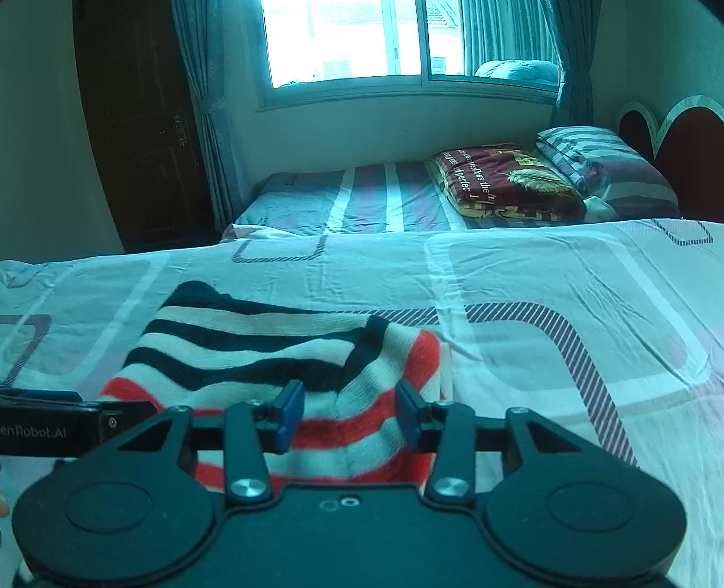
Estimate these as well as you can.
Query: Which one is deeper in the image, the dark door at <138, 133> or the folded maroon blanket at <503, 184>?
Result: The dark door.
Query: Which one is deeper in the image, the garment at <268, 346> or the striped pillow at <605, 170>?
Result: The striped pillow.
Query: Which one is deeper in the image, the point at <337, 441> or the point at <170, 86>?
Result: The point at <170, 86>.
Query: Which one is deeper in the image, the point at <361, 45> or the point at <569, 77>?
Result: The point at <361, 45>.
